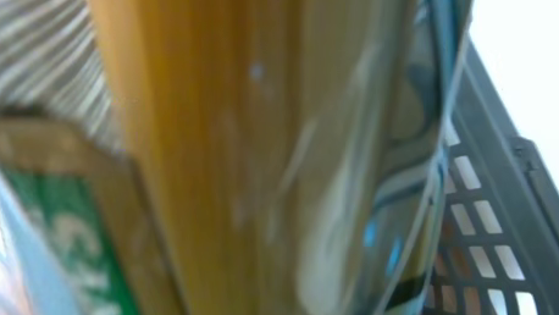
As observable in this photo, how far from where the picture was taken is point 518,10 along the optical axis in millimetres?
403

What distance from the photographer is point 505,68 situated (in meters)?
0.431

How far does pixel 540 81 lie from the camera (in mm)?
410

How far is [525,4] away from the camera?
1.302 feet

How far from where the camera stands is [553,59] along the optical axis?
1.288 ft
